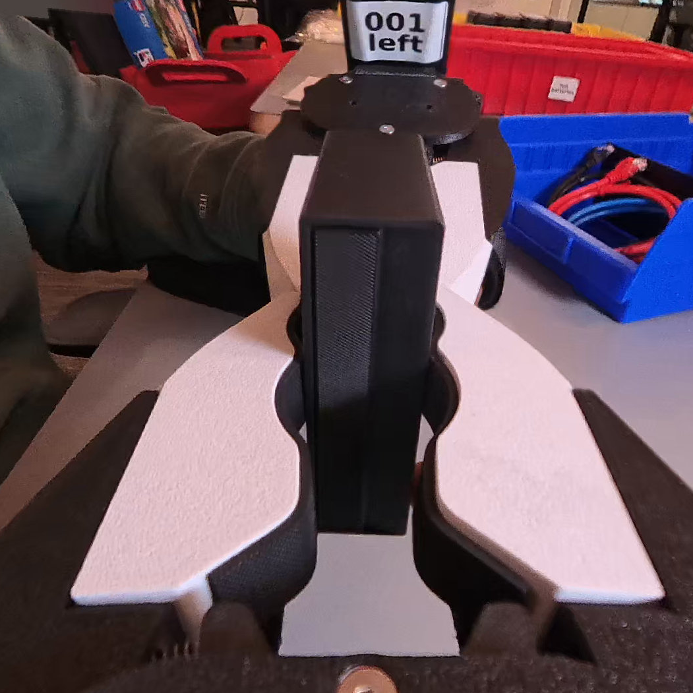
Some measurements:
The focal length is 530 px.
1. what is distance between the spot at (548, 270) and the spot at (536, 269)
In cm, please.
1.1 centimetres.
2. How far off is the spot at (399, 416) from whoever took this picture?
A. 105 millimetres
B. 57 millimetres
A
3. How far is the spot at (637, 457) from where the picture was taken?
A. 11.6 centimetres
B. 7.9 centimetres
B
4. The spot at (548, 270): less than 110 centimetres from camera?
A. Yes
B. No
A
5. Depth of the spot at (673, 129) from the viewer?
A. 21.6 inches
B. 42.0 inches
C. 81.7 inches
A
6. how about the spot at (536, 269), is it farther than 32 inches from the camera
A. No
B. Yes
A
